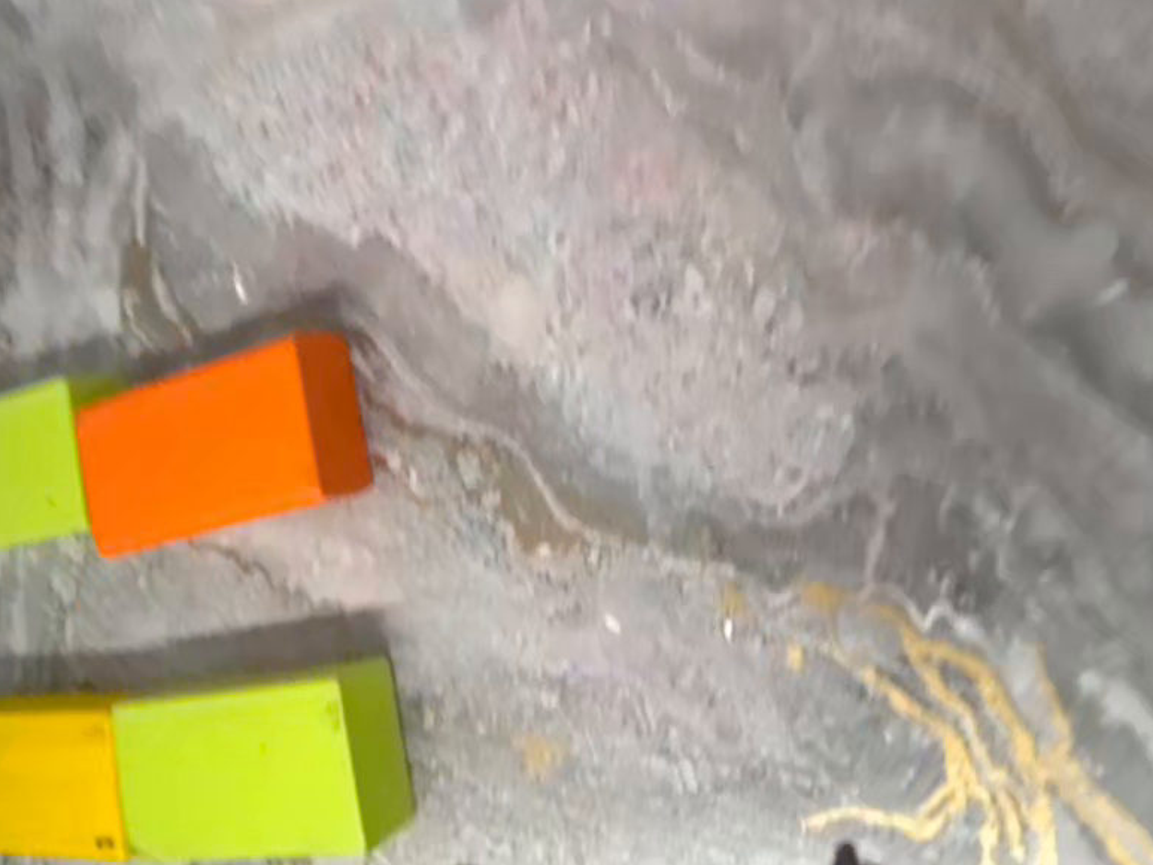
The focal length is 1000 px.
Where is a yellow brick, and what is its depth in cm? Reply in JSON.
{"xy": [32, 747], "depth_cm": 21.1}
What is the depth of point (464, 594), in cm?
18.8
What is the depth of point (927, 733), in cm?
15.6
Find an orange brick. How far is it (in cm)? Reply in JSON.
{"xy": [230, 443], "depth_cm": 18.8}
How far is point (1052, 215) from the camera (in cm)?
14.7
